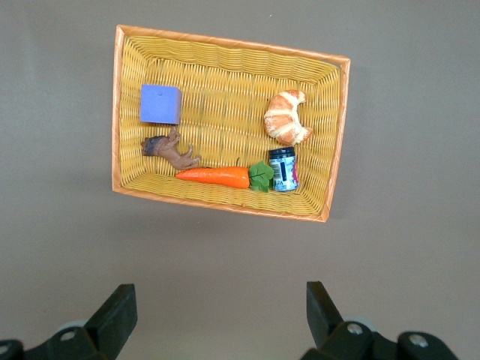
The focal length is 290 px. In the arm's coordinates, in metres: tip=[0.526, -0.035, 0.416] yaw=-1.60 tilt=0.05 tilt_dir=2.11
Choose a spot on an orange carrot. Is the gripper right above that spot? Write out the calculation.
Orange carrot: at (234, 176)
Going straight down, the gripper lands at: (242, 184)
Error right in the image ≈ -0.015 m
Error up in the image ≈ 0.014 m
Image right, in the arm's axes = (cos(yaw), sin(yaw)) = (cos(-1.60), sin(-1.60)) = (-0.029, -1.000)
Image up, in the arm's axes = (-sin(yaw), cos(yaw)) = (1.000, -0.029)
Move = error right × image right + error up × image up = -0.015 × (-0.029, -1.000) + 0.014 × (1.000, -0.029) = (0.014, 0.015) m
Goal = tip + move = (0.526, -0.035) + (0.014, 0.015) = (0.540, -0.020) m
Length of the move = √(0.014² + 0.015²) = 0.021 m
Lined up (within 0.02 m)? 0.021 ≥ 0.02, so no
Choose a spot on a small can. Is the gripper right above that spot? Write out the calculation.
Small can: at (282, 157)
Going straight down, the gripper lands at: (242, 184)
Error right in the image ≈ 0.072 m
Error up in the image ≈ 0.048 m
Image right, in the arm's axes = (cos(yaw), sin(yaw)) = (cos(-1.60), sin(-1.60)) = (-0.029, -1.000)
Image up, in the arm's axes = (-sin(yaw), cos(yaw)) = (1.000, -0.029)
Move = error right × image right + error up × image up = 0.072 × (-0.029, -1.000) + 0.048 × (1.000, -0.029) = (0.046, -0.073) m
Goal = tip + move = (0.526, -0.035) + (0.046, -0.073) = (0.572, -0.108) m
Length of the move = √(0.046² + (-0.073)²) = 0.086 m
Lined up (within 0.02 m)? 0.086 ≥ 0.02, so no
